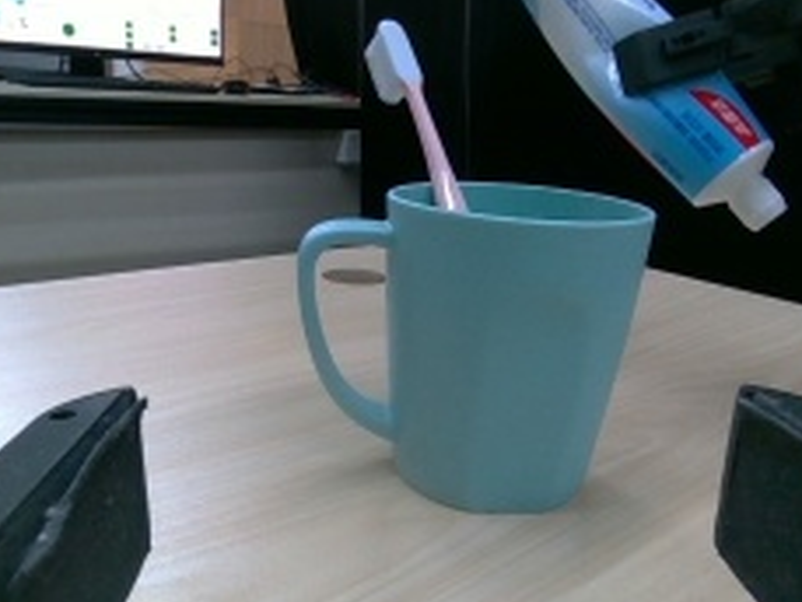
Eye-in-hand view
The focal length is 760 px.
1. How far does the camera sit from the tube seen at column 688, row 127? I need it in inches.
approximately 12.1 inches
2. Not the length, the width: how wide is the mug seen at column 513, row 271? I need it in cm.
approximately 10.6 centimeters
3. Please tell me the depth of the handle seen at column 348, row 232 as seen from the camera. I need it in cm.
approximately 24.6 centimeters
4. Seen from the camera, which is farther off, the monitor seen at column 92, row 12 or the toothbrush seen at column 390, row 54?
the monitor
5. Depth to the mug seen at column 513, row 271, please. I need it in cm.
approximately 22.0 centimeters
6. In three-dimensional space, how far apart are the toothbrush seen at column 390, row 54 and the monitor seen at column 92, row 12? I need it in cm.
approximately 159.8 centimeters
